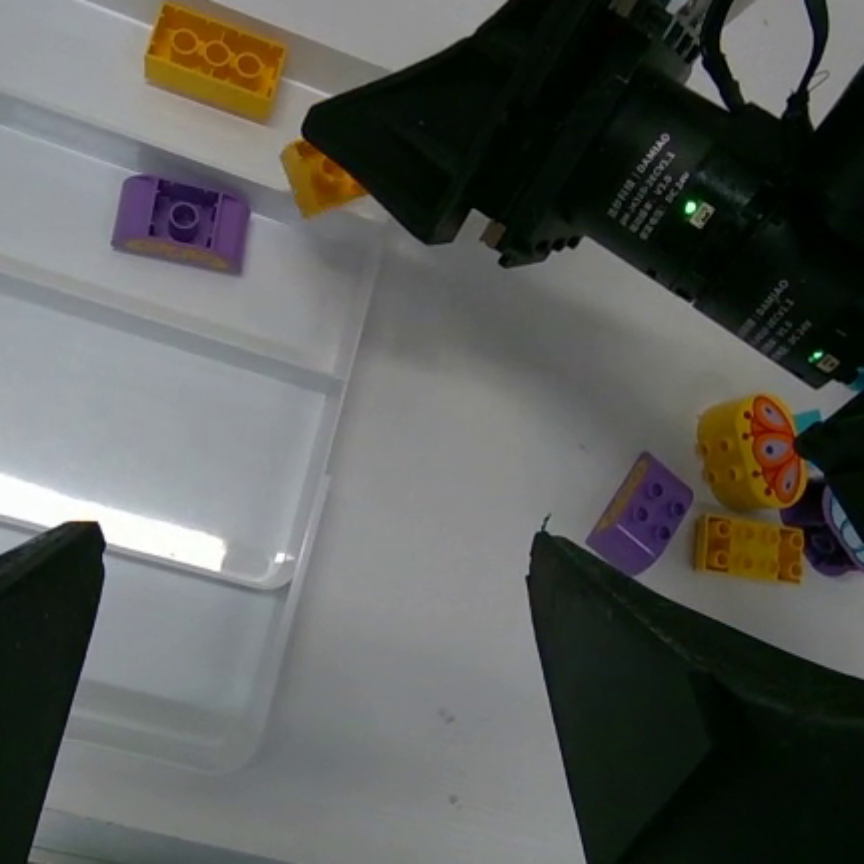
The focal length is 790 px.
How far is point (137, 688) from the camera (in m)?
0.357
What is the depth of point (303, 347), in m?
0.395
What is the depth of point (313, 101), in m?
0.415
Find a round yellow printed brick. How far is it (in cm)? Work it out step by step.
Position in the image: (756, 450)
Edge pixels: (737, 400), (764, 507)
Apparent span = sqrt((764 - 737)^2 + (507 - 400)^2) = 110 px
Actual span ≈ 5.9 cm
Depth = focal length * actual span / apparent span = 790 * 5.9 / 110 = 42.4 cm
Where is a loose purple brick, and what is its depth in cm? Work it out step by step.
Position in the image: (644, 512)
Edge pixels: (612, 497), (672, 536)
Apparent span = sqrt((672 - 612)^2 + (536 - 497)^2) = 72 px
Actual span ≈ 3.7 cm
Depth = focal length * actual span / apparent span = 790 * 3.7 / 72 = 40.6 cm
